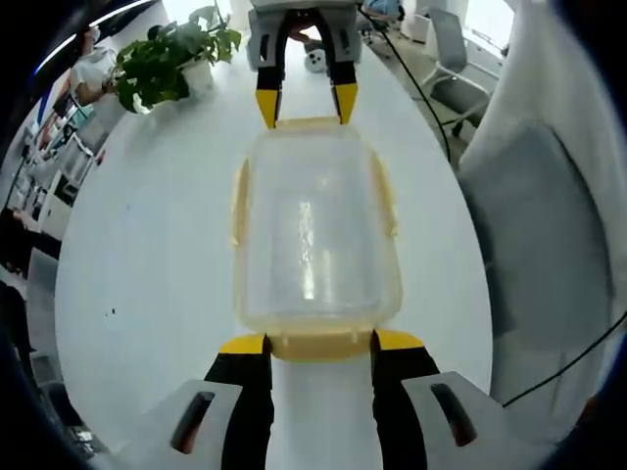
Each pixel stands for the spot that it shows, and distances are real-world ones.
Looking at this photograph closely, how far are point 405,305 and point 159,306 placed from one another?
322mm

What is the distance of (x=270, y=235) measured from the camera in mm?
196

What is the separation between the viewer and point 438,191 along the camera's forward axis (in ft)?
0.839

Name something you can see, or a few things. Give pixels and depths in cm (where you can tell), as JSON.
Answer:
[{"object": "clear plastic food container", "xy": [313, 235]}, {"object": "potted green plant", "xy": [168, 64]}, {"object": "white table", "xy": [147, 245], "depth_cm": 25.6}, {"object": "grey mesh office chair", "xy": [534, 225]}]

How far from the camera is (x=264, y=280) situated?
0.601 feet

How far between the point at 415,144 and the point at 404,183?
0.093 meters

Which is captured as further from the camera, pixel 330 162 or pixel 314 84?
pixel 314 84

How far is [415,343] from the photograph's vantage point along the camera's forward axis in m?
0.082

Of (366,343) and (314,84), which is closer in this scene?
(366,343)

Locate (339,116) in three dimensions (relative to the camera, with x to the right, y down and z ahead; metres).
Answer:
(0.020, -0.116, 0.178)

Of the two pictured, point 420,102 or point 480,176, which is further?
point 420,102

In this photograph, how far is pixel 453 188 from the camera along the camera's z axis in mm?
256

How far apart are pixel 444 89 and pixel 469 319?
121.3 cm

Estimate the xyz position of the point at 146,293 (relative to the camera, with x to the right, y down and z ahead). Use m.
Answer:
(-0.262, 0.088, 0.226)

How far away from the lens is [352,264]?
0.185 metres

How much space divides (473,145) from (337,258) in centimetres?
29.0

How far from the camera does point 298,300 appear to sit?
174mm

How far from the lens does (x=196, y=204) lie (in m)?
0.274
